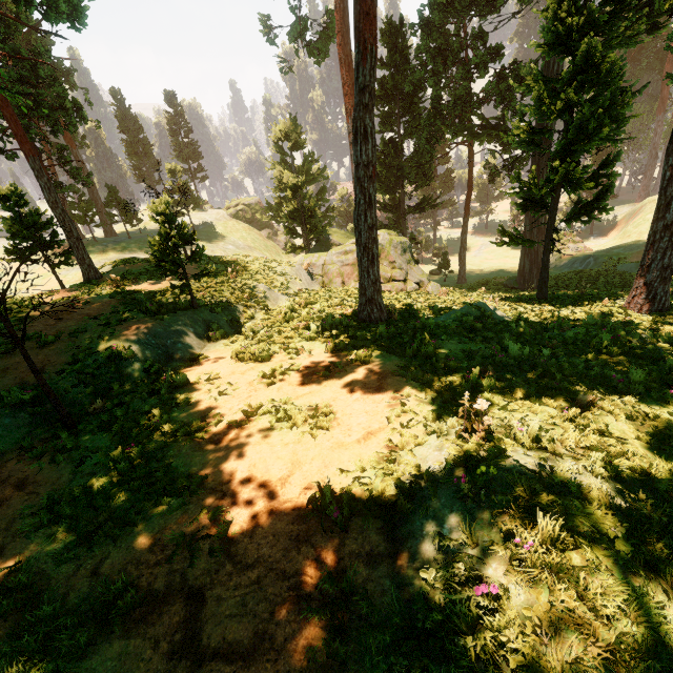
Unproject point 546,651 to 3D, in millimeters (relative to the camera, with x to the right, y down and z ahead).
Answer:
(1516, 2276, 2432)

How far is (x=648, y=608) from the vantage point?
2.56 meters

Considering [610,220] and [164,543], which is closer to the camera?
[164,543]

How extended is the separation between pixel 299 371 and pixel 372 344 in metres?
2.21

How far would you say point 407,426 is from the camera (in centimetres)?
588

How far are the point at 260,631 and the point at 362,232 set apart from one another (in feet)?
31.7

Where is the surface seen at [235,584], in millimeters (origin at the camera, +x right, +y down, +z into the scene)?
(-1162, 2836, 3854)

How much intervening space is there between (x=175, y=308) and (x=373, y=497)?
9.81 metres

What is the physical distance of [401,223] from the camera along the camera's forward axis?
131 feet

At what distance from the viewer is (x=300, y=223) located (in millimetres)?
31719

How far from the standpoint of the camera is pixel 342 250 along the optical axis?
897 inches

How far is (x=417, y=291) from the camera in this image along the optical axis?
20672 mm

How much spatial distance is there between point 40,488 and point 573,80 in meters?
19.8

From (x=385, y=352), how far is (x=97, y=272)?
17853 millimetres

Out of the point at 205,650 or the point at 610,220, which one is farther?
the point at 610,220

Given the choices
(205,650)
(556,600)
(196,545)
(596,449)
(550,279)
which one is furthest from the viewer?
(550,279)

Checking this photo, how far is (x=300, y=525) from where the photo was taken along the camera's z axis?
175 inches

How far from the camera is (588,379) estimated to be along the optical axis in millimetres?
6590

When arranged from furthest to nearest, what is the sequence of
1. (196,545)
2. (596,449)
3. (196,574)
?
(596,449) > (196,545) > (196,574)

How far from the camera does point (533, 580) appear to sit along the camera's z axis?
2.84 m

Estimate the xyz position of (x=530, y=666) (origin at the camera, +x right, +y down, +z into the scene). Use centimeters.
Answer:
(137, 233, 238)

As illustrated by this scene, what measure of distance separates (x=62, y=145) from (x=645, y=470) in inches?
1629

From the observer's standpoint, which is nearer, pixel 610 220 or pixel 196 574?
pixel 196 574
